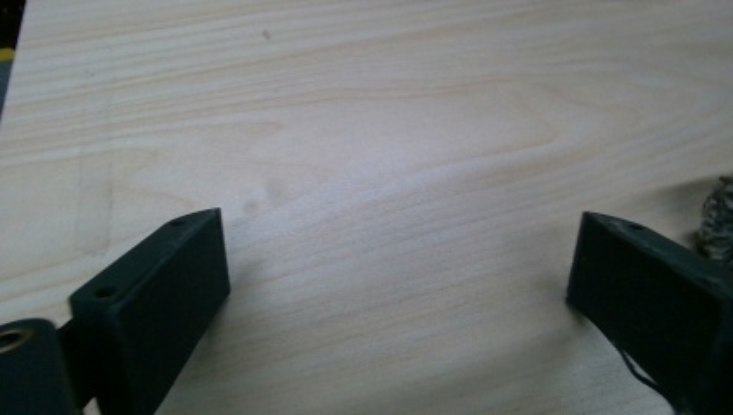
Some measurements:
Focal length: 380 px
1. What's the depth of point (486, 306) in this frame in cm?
Maybe 9.7 centimetres.
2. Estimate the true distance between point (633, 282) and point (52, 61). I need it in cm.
Roughly 19.2 centimetres.
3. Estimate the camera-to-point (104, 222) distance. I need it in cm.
I'd say 10.8 centimetres.
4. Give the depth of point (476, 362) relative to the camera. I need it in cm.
Somewhere near 9.1 centimetres.
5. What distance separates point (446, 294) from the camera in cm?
Looks like 9.9 centimetres.
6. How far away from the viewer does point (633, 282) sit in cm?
Its depth is about 7.2 centimetres.
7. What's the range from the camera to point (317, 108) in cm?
It's 12.7 centimetres away.
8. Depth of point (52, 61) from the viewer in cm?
Roughly 13.7 centimetres from the viewpoint.
